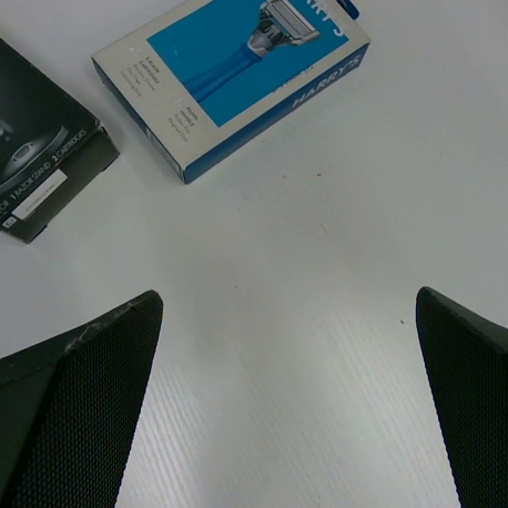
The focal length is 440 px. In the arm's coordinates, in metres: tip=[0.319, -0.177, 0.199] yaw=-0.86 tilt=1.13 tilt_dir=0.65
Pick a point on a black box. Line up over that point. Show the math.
Black box: at (14, 146)
Going straight down, the gripper lands at: (255, 327)
Offset right in the image ≈ -0.159 m
Offset up in the image ≈ 0.109 m
Image right, in the arm's axes = (cos(yaw), sin(yaw)) = (cos(-0.86), sin(-0.86)) = (0.652, -0.758)
Image up, in the arm's axes = (-sin(yaw), cos(yaw)) = (0.758, 0.652)
Move = offset right * image right + offset up * image up = -0.159 * (0.652, -0.758) + 0.109 * (0.758, 0.652) = (-0.021, 0.192) m
New position = tip + move = (0.319, -0.177) + (-0.021, 0.192) = (0.298, 0.015) m
Distance to move = sqrt((-0.021)^2 + 0.192^2) = 0.193 m
Lined up already (within 0.02 m)? 0.193 >= 0.02, so no
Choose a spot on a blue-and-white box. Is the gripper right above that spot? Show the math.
Blue-and-white box: at (212, 72)
Going straight down, the gripper lands at: (255, 327)
Offset right in the image ≈ -0.038 m
Offset up in the image ≈ 0.187 m
Image right, in the arm's axes = (cos(yaw), sin(yaw)) = (cos(-0.86), sin(-0.86)) = (0.652, -0.758)
Image up, in the arm's axes = (-sin(yaw), cos(yaw)) = (0.758, 0.652)
Move = offset right * image right + offset up * image up = -0.038 * (0.652, -0.758) + 0.187 * (0.758, 0.652) = (0.117, 0.151) m
New position = tip + move = (0.319, -0.177) + (0.117, 0.151) = (0.436, -0.026) m
Distance to move = sqrt(0.117^2 + 0.151^2) = 0.191 m
Lined up (within 0.02 m)? 0.191 >= 0.02, so no
